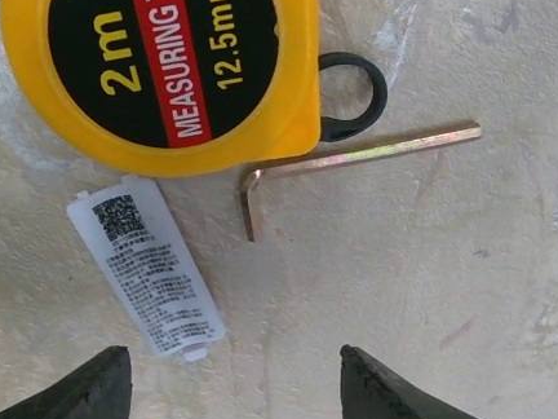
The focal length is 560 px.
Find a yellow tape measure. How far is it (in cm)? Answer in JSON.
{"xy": [162, 30], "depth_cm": 9.6}
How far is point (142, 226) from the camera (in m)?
0.144
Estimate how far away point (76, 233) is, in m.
0.147
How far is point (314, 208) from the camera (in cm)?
15.0
